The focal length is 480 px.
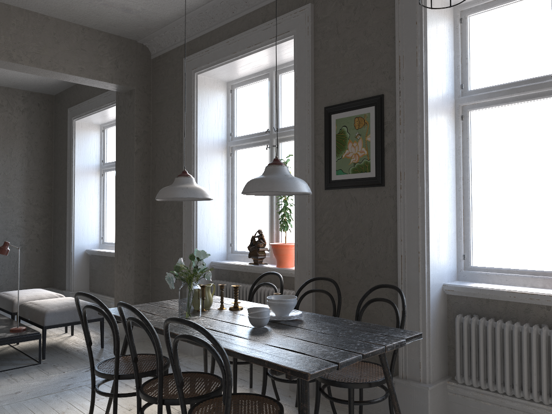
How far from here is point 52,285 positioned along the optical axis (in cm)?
743

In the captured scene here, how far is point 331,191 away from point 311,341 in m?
1.43

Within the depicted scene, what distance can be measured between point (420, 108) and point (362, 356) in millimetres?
1626

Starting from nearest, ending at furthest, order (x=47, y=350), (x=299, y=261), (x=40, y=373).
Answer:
1. (x=299, y=261)
2. (x=40, y=373)
3. (x=47, y=350)

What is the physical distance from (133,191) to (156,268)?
874 mm

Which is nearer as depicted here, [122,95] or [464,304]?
[464,304]

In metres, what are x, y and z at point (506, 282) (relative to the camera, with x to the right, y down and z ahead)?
(1.31, 0.47, 2.98)

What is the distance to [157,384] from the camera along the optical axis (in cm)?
256

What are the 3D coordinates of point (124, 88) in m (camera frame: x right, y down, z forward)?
(-1.89, -1.30, 5.26)

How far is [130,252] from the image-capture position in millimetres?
5246

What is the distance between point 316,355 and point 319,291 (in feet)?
4.04

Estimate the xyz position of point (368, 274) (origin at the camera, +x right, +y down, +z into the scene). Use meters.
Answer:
(0.49, 0.46, 3.26)

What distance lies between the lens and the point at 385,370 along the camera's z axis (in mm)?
2438

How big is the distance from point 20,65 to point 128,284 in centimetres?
243

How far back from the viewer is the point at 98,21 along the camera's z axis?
4748 millimetres

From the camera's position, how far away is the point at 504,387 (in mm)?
2762

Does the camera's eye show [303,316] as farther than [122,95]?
No

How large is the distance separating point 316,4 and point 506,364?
2.82m

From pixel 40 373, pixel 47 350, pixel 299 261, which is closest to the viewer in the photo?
pixel 299 261

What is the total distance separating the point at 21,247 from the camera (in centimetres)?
714

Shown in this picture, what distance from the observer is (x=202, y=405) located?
2252mm

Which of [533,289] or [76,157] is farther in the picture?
[76,157]

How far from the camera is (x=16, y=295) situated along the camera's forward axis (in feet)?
17.9
